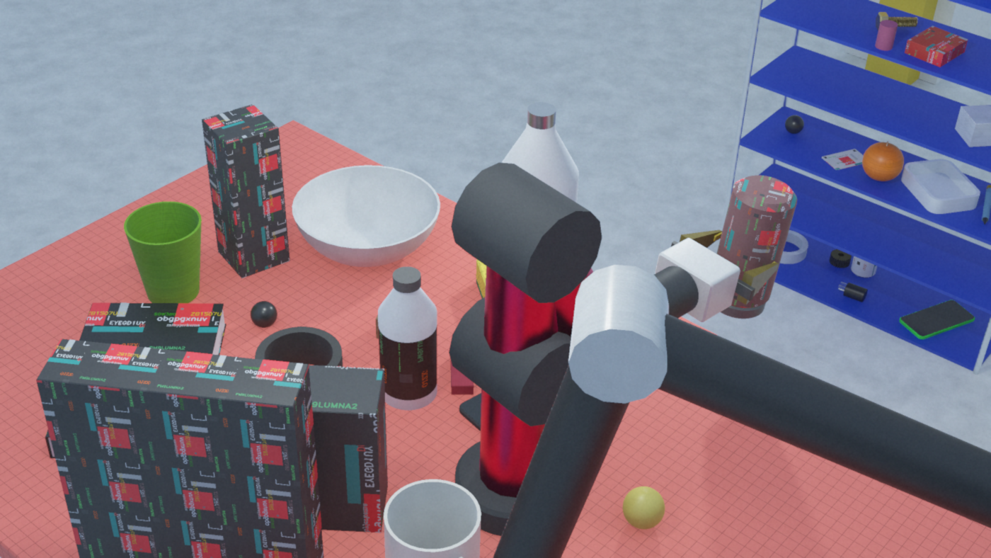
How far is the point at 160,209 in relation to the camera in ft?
5.324

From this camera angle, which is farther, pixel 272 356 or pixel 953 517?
pixel 272 356

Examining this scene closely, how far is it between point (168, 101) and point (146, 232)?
1953 millimetres

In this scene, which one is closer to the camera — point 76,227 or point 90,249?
point 90,249

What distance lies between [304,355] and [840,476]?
0.610 m

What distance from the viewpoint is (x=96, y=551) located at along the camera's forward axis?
123.8cm

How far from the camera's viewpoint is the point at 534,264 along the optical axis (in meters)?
1.134

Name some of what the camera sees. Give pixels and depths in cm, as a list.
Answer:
- bowl (366, 214): 177.4 cm
- bottle (408, 343): 143.2 cm

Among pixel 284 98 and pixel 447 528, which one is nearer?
pixel 447 528

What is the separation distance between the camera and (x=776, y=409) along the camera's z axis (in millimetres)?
838

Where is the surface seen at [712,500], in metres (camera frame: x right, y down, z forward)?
(0.226, 0.230, 1.394)

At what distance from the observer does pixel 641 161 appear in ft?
10.875

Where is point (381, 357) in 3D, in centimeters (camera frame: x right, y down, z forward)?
(-12.4, 8.6, 146.5)

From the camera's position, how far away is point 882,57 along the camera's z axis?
2511mm

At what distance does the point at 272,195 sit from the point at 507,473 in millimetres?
512

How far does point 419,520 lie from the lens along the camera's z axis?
128.3 centimetres

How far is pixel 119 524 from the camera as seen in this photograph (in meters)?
1.210

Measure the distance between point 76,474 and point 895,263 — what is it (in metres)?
1.970
